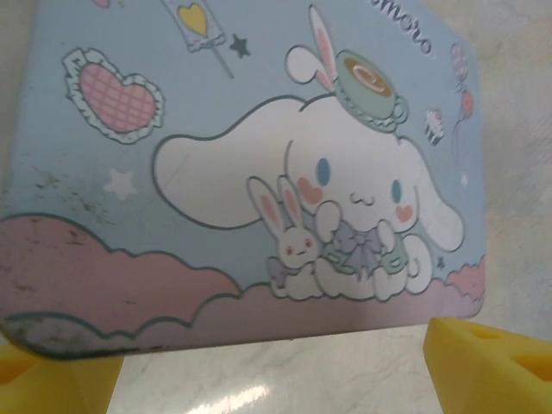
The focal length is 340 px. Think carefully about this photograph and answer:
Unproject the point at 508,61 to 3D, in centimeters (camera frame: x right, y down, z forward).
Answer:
(27.9, -17.2, 39.4)

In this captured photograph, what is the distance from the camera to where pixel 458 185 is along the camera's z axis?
0.14 meters

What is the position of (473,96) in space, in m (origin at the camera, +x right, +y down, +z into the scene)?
(0.092, -0.051, 0.152)

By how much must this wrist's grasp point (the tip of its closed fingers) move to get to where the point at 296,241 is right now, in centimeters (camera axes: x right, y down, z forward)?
(0.6, -2.7, -0.6)

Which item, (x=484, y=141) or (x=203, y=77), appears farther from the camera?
(x=484, y=141)

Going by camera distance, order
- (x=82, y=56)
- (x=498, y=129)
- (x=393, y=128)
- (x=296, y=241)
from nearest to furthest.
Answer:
(x=82, y=56) → (x=296, y=241) → (x=393, y=128) → (x=498, y=129)

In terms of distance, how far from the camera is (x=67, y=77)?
6.1 centimetres

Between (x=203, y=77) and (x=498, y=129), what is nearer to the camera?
(x=203, y=77)

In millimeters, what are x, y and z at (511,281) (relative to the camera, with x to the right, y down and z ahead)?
(242, 74, 337)

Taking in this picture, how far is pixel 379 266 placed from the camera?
4.18 inches

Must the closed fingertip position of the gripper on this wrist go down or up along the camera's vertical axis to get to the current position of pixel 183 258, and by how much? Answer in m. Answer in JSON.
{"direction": "up", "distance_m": 0.025}

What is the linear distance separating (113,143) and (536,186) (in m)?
0.49

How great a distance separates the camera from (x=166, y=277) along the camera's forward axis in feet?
0.22

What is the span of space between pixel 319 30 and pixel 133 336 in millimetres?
93

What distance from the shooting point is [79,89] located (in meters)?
0.06

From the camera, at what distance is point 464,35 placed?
334 mm

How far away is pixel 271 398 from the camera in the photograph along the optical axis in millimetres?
166

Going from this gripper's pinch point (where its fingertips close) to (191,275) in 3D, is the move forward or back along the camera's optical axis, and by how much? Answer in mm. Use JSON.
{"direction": "back", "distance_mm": 23}

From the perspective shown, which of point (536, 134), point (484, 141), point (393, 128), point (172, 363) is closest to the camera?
point (393, 128)

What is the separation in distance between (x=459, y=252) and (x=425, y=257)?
0.080ft

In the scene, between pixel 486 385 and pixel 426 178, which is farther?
pixel 426 178

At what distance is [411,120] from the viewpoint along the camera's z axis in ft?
0.40

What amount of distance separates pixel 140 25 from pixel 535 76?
54.9cm

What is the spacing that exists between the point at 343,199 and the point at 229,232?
3.9 cm

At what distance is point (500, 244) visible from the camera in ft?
1.09

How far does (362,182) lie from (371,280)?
1.19 inches

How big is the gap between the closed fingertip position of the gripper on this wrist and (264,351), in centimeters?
8.2
